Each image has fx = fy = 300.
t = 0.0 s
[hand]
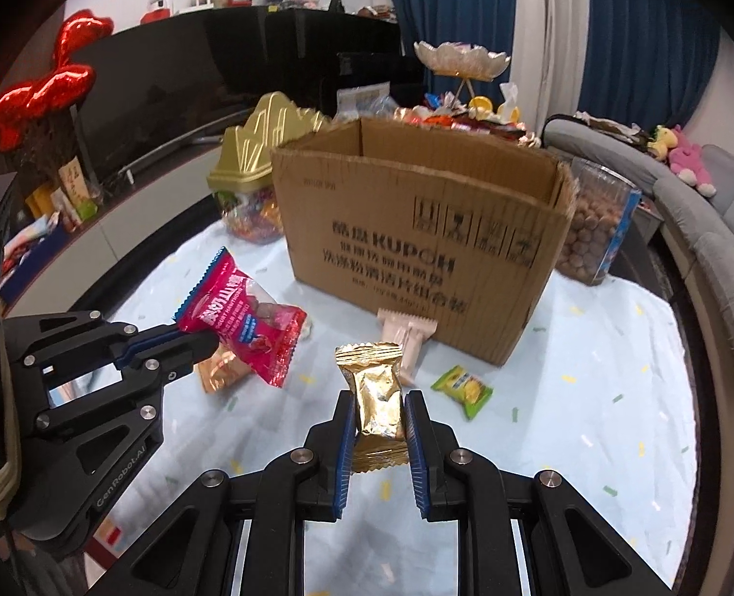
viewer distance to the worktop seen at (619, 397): 20 centimetres.
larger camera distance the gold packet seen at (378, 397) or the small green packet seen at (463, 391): The small green packet.
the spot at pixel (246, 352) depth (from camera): 15 centimetres.
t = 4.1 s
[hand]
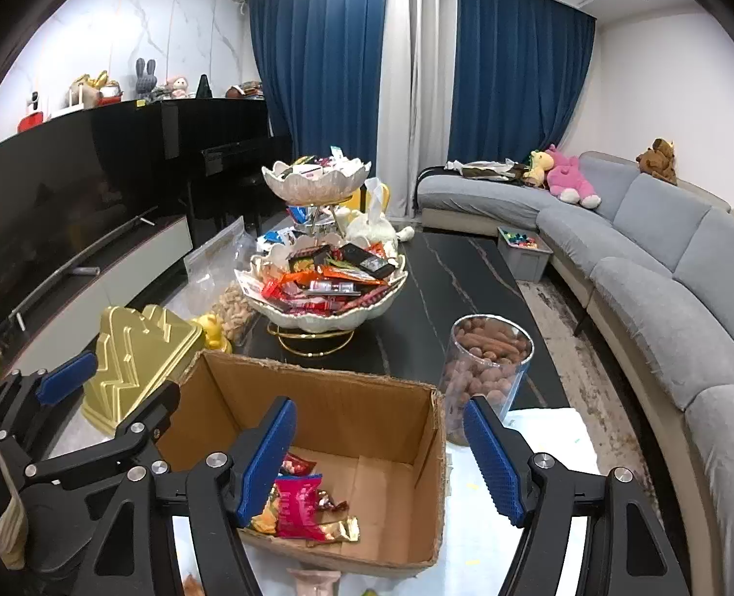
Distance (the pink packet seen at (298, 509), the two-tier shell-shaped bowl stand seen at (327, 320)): 24 centimetres.
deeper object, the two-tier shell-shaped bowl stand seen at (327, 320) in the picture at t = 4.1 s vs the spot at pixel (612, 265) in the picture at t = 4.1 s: The spot at pixel (612, 265) in the picture at t = 4.1 s.
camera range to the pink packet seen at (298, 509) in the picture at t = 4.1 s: 23 centimetres.
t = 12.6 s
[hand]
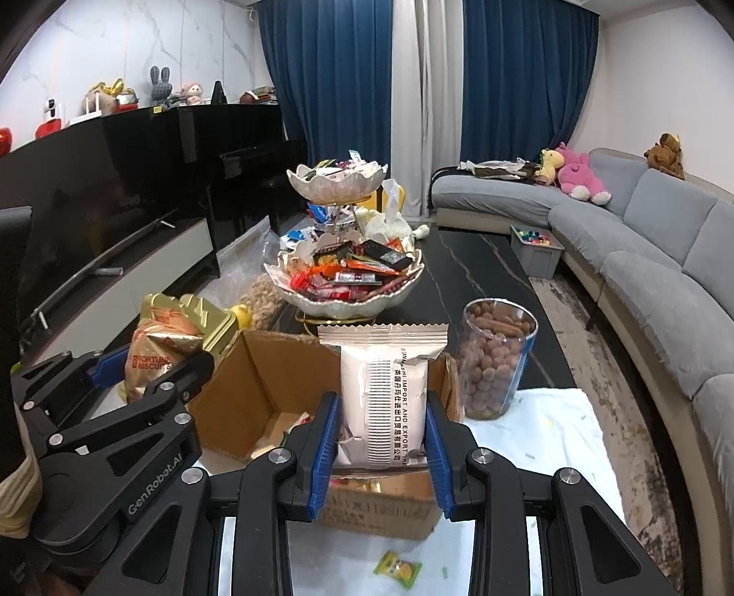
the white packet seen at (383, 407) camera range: 9 centimetres.
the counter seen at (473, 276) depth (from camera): 72 centimetres.
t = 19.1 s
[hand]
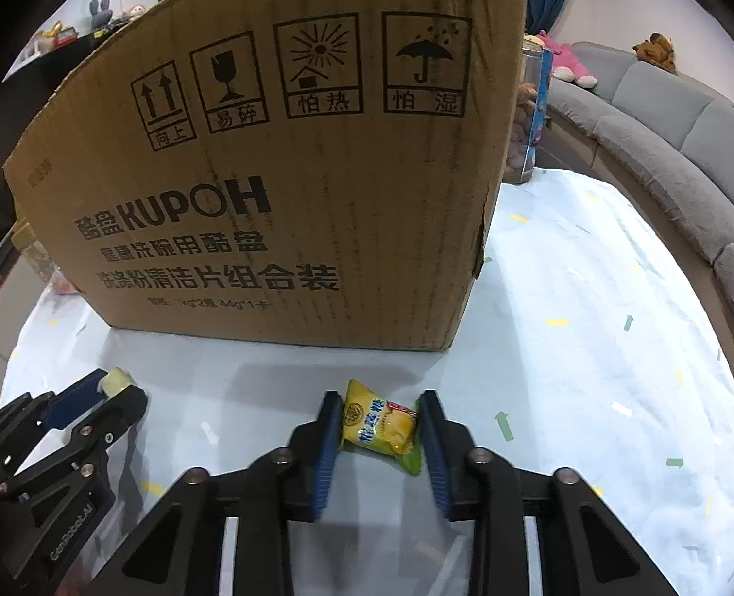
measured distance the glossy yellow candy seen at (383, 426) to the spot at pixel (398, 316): 4 centimetres.
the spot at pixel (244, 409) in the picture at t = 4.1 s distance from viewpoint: 30 centimetres.
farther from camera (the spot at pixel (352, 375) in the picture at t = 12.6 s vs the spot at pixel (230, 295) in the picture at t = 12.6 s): The spot at pixel (230, 295) in the picture at t = 12.6 s.
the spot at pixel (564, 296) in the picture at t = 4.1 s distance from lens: 139 centimetres.
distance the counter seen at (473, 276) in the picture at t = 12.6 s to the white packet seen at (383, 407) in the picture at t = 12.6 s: 69 centimetres.
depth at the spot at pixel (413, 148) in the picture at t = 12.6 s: 222 centimetres.
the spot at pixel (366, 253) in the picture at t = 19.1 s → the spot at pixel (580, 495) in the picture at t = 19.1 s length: 10 centimetres.
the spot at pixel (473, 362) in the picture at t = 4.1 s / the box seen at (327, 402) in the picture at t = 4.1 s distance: 15 centimetres.
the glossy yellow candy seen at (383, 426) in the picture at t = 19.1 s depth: 10 centimetres.
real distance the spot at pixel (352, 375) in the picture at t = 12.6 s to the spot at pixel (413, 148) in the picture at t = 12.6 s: 250 centimetres.
